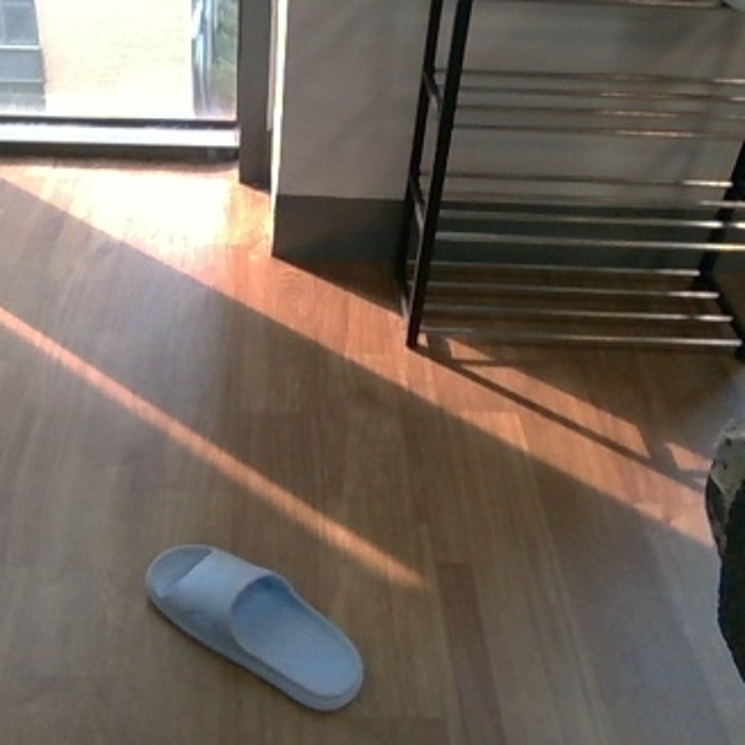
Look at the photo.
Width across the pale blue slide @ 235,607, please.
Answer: 8.3 cm
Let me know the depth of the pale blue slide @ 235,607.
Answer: 82.5 cm
